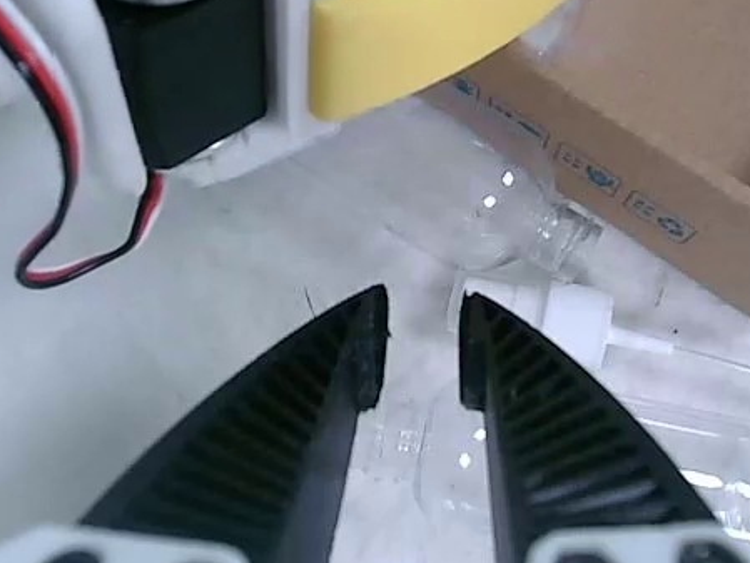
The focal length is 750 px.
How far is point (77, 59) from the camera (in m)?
0.094
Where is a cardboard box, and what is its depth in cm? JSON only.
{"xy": [749, 106], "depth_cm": 23.4}
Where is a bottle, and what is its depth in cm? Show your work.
Position in the image: (406, 164)
Endpoints: (418, 246), (480, 139)
Span in pixels = √((480 − 418)² + (246 − 139)²) = 124 px
Real span ≈ 3.9 cm
Distance = focal length × real span / span in pixels = 750 × 3.9 / 124 = 23.6 cm
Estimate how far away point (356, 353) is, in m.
0.122
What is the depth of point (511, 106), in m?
0.198
